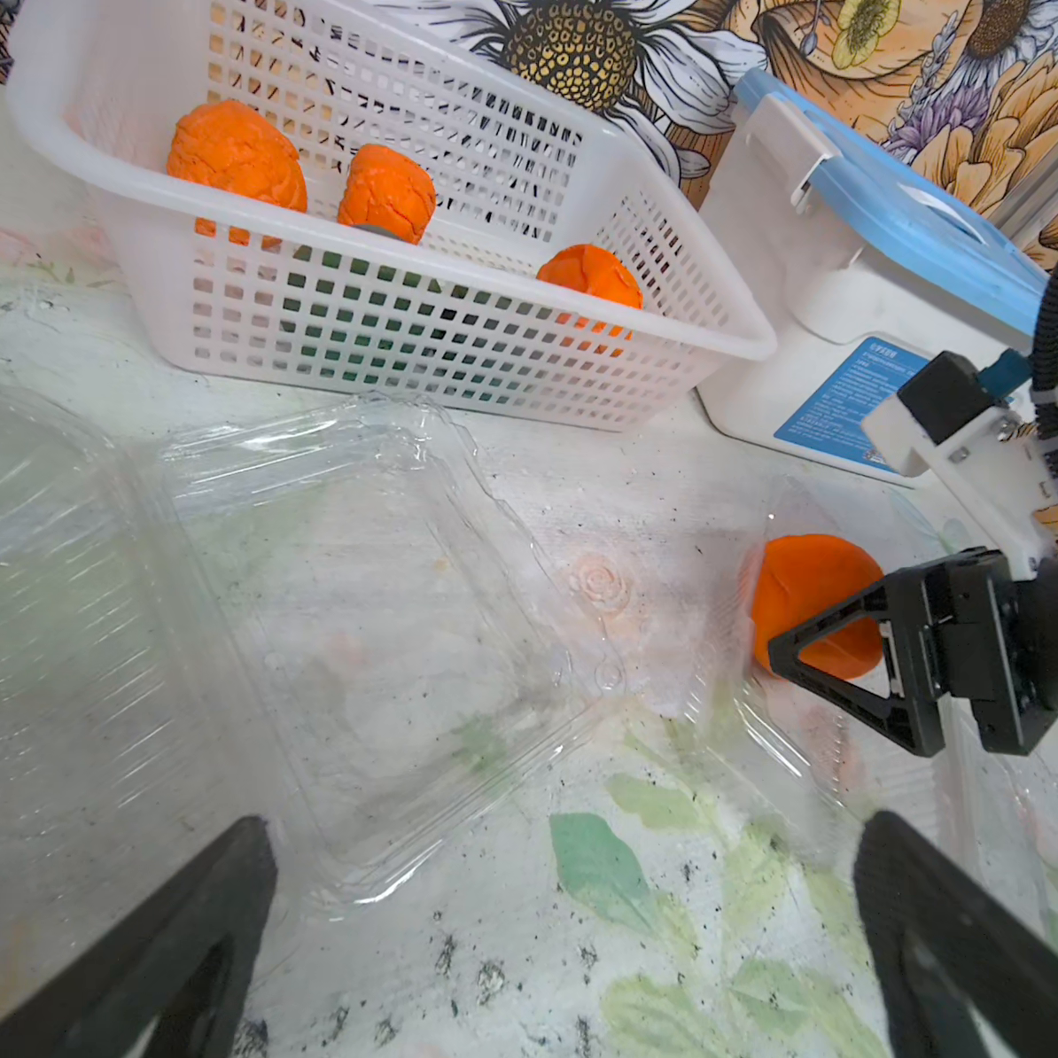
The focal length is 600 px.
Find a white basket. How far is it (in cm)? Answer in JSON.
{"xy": [305, 300], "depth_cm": 25.2}
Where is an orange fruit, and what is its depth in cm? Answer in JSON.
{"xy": [388, 190], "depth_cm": 33.8}
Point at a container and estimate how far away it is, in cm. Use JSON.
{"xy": [884, 278], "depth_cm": 36.3}
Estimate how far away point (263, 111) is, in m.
0.380
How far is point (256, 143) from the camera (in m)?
0.299
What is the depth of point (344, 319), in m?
0.267
